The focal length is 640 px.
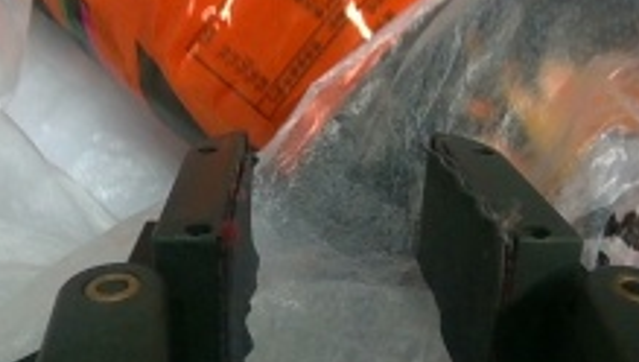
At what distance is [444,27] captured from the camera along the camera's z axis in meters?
0.119

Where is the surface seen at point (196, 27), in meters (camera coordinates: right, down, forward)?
(-0.027, -0.034, 0.137)

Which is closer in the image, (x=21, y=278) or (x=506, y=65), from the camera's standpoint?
(x=506, y=65)

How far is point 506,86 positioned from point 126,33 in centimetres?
8.5

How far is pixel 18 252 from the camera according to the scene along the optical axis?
0.493 feet

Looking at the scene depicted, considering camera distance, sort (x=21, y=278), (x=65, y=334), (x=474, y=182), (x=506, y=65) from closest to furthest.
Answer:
(x=65, y=334) → (x=474, y=182) → (x=506, y=65) → (x=21, y=278)

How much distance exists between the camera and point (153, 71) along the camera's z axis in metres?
0.143

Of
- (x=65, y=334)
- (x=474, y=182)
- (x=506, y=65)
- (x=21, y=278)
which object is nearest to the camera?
(x=65, y=334)

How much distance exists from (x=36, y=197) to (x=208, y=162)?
0.278 ft

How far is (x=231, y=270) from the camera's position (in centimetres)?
7.8

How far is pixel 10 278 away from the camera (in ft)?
0.477

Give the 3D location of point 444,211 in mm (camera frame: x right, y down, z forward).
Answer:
(18, 4, 93)

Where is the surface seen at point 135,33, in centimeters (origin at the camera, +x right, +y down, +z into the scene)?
(-4.2, -3.4, 14.3)

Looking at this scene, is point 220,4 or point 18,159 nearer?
point 220,4

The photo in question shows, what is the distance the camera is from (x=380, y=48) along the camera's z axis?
12.0 centimetres

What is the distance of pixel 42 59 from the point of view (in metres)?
0.174

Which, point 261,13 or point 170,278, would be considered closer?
point 170,278

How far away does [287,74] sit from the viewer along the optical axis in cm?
13.2

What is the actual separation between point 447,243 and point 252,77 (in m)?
0.063

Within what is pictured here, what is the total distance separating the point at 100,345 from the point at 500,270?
4.5cm

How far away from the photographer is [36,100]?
169 mm

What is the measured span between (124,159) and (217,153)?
3.13 inches
